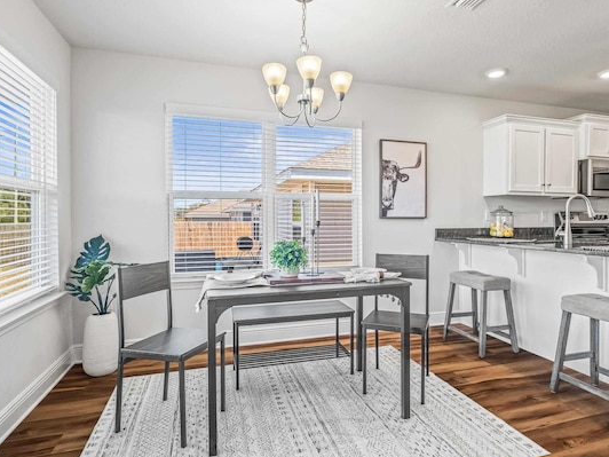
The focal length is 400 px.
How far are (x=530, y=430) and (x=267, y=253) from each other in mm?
2414

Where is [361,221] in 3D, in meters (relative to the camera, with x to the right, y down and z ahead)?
(0.57, -0.07, 3.98)

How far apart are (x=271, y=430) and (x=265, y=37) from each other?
2682 millimetres

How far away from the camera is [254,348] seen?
11.7 ft

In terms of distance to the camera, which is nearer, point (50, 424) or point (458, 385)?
point (50, 424)

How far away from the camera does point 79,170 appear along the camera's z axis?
3268mm

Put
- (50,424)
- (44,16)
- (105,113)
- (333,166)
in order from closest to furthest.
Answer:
(50,424) → (44,16) → (105,113) → (333,166)

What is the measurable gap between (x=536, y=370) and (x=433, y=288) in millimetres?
1392

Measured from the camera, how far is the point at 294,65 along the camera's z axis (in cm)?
358

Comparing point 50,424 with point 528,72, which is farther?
point 528,72

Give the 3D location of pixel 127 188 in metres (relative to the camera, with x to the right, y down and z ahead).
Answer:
(-1.49, -0.34, 3.38)

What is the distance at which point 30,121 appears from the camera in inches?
104

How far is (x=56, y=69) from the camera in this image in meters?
2.95

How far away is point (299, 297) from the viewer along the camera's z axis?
7.11ft

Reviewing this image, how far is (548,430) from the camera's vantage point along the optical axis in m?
2.14

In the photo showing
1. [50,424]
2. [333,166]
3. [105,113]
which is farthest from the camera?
[333,166]

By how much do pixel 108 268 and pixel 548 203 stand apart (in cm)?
475

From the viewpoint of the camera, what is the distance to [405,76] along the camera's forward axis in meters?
3.76

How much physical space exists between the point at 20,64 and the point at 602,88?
5126 mm

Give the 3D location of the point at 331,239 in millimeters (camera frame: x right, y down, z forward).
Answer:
(269, 113, 3931)

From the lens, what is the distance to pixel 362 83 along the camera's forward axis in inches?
155

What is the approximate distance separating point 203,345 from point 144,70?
2.44 metres

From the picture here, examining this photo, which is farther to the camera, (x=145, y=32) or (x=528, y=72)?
(x=528, y=72)
